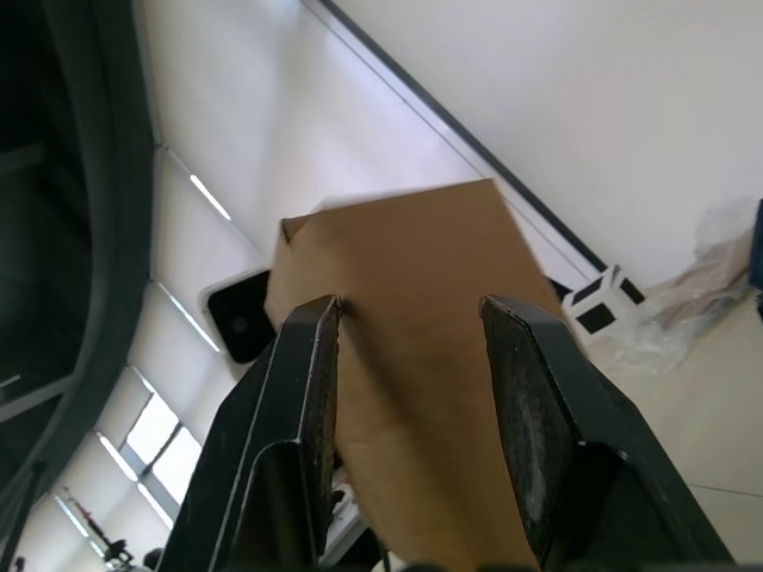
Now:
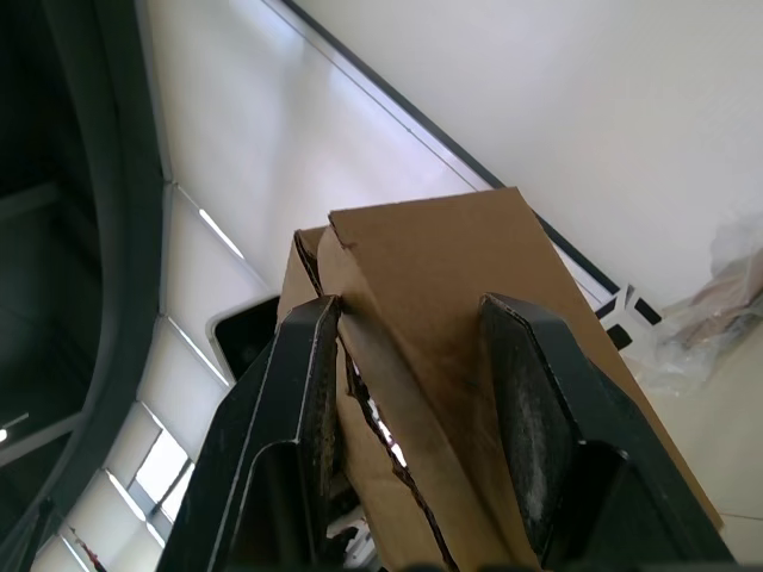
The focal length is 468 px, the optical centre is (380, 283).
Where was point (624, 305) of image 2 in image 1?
[609, 284]
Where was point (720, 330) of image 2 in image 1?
[699, 312]
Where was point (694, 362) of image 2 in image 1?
[672, 342]
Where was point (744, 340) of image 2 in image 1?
[721, 322]
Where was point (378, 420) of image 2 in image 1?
moved
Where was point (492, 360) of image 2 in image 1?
on the gripper
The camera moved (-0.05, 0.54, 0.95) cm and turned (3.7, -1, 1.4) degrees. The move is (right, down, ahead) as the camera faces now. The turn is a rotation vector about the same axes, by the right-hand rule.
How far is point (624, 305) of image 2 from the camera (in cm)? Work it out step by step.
In image 1: (609, 284)
Lens distortion: small
Without the rotation = (609, 284) rotated by (-3.7, 1, -1.4) degrees = (620, 309)
Shift in x = 620 - 624 = -4 px, too small to triangulate
Depth ≈ 66.8 cm
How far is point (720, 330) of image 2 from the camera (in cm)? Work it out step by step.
In image 1: (699, 312)
Lens distortion: small
Without the rotation = (699, 312) rotated by (-3.7, 1, -1.4) degrees = (714, 335)
Shift in x = 714 - 720 = -6 px, too small to triangulate
Depth ≈ 52.0 cm
